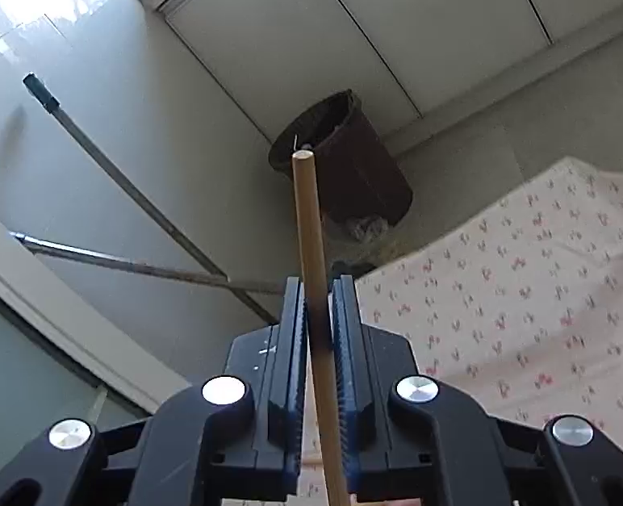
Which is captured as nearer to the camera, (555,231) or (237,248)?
(555,231)

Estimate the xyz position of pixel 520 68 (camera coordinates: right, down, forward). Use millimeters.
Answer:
(549, -466, 1148)

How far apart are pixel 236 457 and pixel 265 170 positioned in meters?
1.26

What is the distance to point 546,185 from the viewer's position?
1.895 ft

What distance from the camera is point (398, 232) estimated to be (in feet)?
3.75

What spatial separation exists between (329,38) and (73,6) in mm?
627

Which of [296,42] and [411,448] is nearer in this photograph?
[411,448]

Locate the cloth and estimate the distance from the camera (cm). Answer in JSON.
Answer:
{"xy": [571, 325], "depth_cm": 43.7}

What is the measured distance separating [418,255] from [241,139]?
0.75m

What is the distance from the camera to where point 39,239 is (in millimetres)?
635

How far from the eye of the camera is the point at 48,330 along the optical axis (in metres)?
0.53

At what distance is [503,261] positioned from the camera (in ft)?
1.81

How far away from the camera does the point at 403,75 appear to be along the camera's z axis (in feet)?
3.94

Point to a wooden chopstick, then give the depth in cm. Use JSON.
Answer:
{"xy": [317, 285], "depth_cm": 12.6}

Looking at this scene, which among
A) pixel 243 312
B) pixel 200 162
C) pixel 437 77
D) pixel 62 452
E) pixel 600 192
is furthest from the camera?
pixel 437 77

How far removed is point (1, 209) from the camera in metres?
0.63

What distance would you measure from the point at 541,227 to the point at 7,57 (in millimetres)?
886

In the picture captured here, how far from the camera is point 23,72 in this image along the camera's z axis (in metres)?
0.74

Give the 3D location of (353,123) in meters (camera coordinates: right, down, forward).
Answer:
(0.093, -0.281, 1.061)
